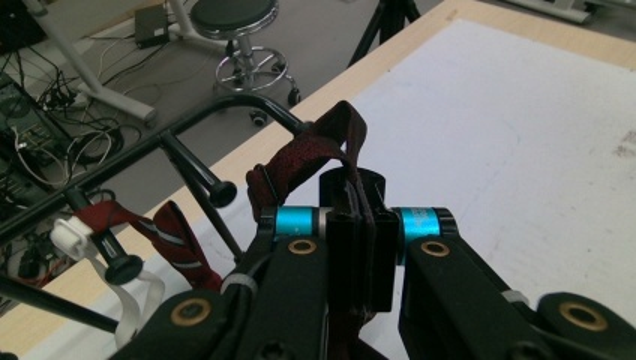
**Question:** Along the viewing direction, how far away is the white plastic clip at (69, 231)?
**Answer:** About 11.7 centimetres.

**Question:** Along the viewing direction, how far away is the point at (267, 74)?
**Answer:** About 148.8 centimetres.

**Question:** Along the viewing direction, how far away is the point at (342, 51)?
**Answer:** About 169.4 centimetres.

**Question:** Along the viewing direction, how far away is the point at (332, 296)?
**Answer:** About 8.6 centimetres.

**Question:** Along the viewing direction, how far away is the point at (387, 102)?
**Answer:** About 43.6 centimetres.

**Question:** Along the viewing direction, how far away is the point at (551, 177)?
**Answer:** About 34.3 centimetres.

